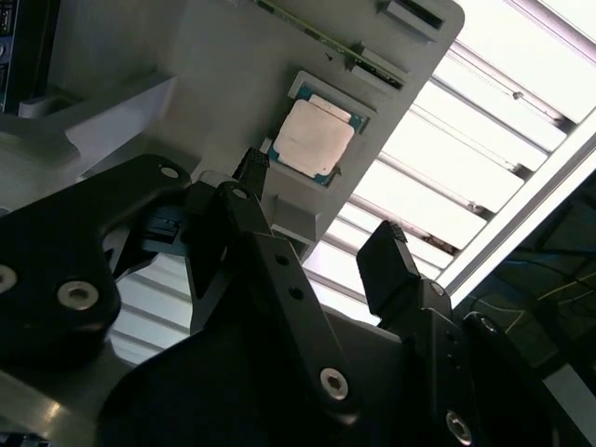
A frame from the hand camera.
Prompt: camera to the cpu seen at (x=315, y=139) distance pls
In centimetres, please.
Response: 23.7 centimetres

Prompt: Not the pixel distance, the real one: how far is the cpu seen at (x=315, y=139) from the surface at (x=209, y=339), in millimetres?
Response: 184 millimetres

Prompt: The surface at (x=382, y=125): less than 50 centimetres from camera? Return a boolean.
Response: true

